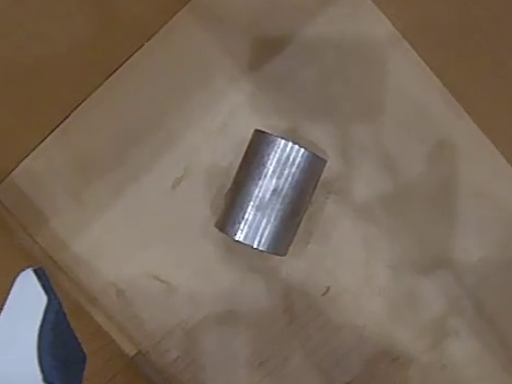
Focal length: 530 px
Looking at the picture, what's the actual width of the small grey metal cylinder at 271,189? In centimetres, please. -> My estimate is 3.7 cm.
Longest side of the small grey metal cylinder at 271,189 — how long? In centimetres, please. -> About 5.3 cm, I think.
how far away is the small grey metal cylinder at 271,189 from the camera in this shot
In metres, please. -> Looks like 0.243 m.
